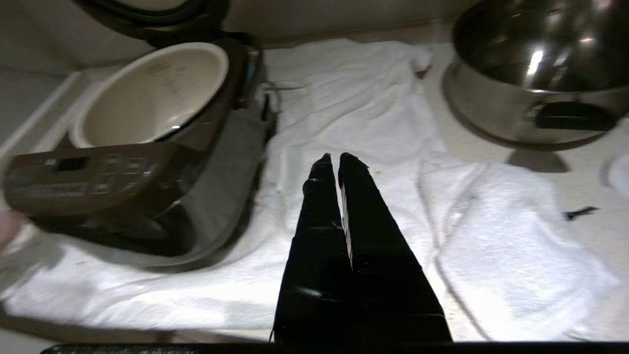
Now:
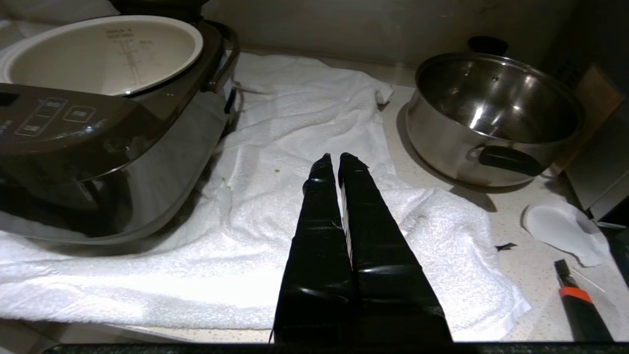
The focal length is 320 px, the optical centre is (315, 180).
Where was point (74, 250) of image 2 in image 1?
[163, 268]
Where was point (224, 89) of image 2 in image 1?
[256, 99]
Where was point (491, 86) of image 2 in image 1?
[549, 21]
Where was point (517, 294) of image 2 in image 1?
[600, 268]
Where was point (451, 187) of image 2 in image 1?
[512, 151]
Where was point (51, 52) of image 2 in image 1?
[109, 101]
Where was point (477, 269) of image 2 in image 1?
[544, 247]
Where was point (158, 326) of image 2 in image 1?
[239, 329]
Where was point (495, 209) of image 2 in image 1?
[568, 169]
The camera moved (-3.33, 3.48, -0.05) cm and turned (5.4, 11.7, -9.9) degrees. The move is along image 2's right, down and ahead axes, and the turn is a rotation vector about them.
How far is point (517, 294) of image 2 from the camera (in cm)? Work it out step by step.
Same point in image 1: (600, 268)
Lens distortion: small
With the camera's turn undone = (600, 268) rotated by (-5.4, -11.7, 9.9) degrees = (488, 325)
Shift in y = 325 - 294 = 31 px
Pixels from centre = 325 - 180 = 145 px
Depth = (focal length × move down - pixels from centre × move ahead) / shift = (320 × 3.48 - 145 × (-0.05)) / 31 = (1113.6 - (-7.25)) / 31 = 1120.85 / 31 = 36.2 cm
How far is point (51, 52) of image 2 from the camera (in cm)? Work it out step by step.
Same point in image 1: (109, 101)
Lens distortion: small
With the camera's turn undone = (109, 101) rotated by (-5.4, -11.7, 9.9) degrees = (27, 77)
Shift in y = 77 - 52 = 25 px
Pixels from centre = 77 - 180 = -103 px
Depth = (focal length × move down - pixels from centre × move ahead) / shift = (320 × 3.48 - (-103) × (-0.05)) / 25 = (1113.6 - 5.15) / 25 = 1108.45 / 25 = 44.3 cm
